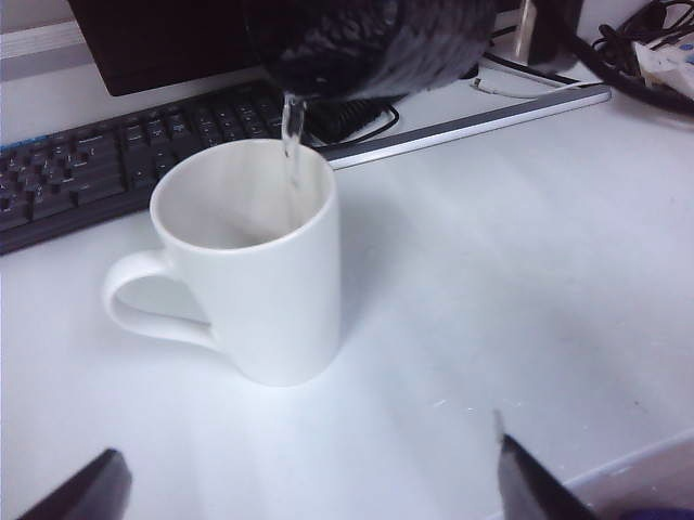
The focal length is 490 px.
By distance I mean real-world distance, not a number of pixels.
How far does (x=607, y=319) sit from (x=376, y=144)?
0.242 metres

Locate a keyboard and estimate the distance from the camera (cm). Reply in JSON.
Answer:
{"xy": [99, 163], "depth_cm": 41.8}

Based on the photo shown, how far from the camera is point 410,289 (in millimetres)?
341

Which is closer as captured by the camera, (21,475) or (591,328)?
(21,475)

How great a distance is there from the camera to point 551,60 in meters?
0.152

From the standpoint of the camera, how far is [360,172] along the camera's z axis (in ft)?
1.433

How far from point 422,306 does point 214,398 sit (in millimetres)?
143

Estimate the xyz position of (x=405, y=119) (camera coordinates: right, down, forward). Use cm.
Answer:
(4.8, -14.0, 48.7)

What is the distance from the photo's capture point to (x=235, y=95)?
1.583 ft

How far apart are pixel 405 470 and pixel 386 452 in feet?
0.044

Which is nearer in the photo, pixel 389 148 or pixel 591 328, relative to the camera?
pixel 591 328

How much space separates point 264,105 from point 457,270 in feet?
0.814

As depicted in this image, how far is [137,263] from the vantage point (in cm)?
23.2

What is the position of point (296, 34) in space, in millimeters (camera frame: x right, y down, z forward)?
(-23, -88, 191)

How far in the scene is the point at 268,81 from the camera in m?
0.500

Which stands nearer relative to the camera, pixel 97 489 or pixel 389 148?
pixel 97 489

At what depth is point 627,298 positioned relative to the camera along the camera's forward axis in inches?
12.82

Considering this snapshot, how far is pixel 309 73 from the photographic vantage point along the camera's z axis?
0.196 m
